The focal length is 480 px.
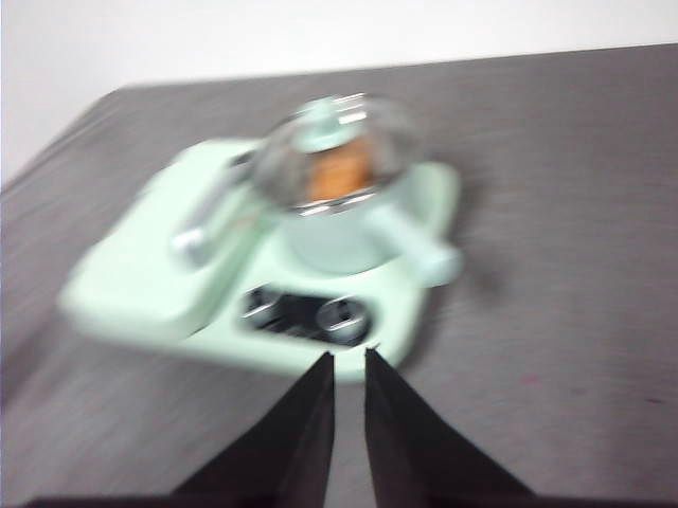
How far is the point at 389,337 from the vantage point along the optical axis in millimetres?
392

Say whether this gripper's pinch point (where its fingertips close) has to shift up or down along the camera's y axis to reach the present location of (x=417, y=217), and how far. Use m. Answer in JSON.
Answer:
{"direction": "up", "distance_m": 0.063}

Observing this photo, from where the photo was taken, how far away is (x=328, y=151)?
0.439 metres

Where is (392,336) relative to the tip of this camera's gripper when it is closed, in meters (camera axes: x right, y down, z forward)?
(0.036, 0.039, 0.269)

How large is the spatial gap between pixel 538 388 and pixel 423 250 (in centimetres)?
15.3

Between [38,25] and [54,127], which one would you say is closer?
[38,25]

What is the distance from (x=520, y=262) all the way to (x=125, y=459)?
0.417 m

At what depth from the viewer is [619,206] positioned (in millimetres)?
491

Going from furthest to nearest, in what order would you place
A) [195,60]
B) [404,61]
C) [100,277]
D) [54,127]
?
1. [54,127]
2. [195,60]
3. [404,61]
4. [100,277]

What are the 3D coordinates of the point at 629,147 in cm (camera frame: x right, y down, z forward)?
(31.8, -11.9, 54.2)

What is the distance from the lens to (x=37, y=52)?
1059 mm

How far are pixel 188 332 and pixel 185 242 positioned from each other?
0.277ft

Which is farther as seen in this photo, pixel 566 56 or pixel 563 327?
pixel 566 56

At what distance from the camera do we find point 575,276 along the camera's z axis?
17.71 inches

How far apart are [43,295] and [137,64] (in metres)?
0.579

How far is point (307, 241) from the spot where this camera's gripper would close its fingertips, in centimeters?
30.4

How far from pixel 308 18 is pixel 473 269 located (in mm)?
553

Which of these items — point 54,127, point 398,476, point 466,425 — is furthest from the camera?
point 54,127

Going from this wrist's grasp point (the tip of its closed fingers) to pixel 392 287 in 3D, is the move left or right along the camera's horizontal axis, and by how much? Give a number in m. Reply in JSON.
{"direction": "right", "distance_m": 0.039}

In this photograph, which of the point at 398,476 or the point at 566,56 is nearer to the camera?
the point at 398,476

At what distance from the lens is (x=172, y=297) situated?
443 millimetres

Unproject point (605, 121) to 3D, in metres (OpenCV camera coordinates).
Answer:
(0.312, -0.159, 0.581)

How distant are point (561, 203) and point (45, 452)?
581 millimetres

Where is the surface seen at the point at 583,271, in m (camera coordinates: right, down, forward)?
(0.222, 0.018, 0.451)

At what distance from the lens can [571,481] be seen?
0.340 m

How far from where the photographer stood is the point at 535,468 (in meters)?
0.351

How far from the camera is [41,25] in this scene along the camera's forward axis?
0.997 meters
